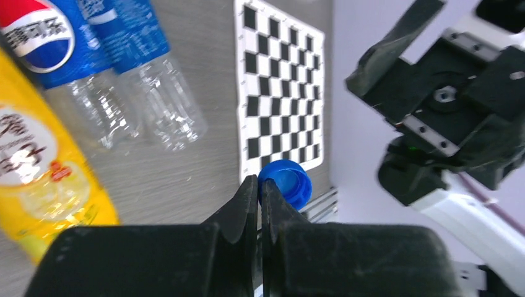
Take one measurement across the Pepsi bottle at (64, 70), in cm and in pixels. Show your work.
Actual size ~ 5.3 cm
Edges: (42, 84), (102, 47)
Size in the image = sqrt((102 - 42)**2 + (84 - 47)**2) = 70 px
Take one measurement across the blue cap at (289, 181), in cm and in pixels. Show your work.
Actual size ~ 3.0 cm
Edges: (266, 166), (310, 195)
Size in the image = sqrt((310 - 266)**2 + (195 - 166)**2) = 53 px
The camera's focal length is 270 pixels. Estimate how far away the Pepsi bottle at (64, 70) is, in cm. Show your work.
Distance from the camera = focal length * actual size / size in the image = 270 * 5.3 / 70 = 20.4 cm
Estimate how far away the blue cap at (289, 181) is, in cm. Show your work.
Distance from the camera = focal length * actual size / size in the image = 270 * 3.0 / 53 = 15.3 cm
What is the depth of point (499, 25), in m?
0.225
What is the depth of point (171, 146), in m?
0.300
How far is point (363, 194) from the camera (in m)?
0.782
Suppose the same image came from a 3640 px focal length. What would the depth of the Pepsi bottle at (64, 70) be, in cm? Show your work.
Distance from the camera = focal length * actual size / size in the image = 3640 * 5.3 / 70 = 275.6 cm
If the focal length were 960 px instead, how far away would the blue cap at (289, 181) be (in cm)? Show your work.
Distance from the camera = focal length * actual size / size in the image = 960 * 3.0 / 53 = 54.3 cm
